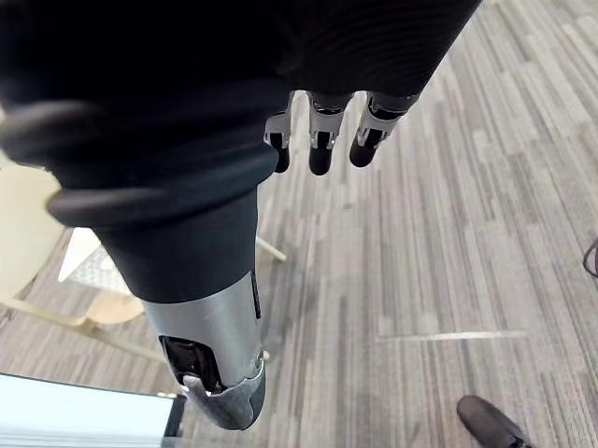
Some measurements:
(1) Distance of the spot at [490, 107] from the lens?
A. 91cm
B. 54cm
Solution: A
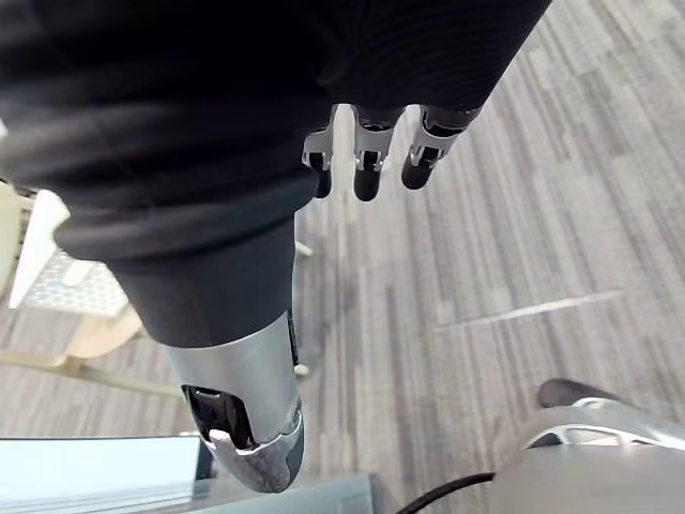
(2) Distance of the spot at [254, 292] from the lens?
A. 5cm
B. 10cm
C. 3cm
D. 7cm
Solution: D
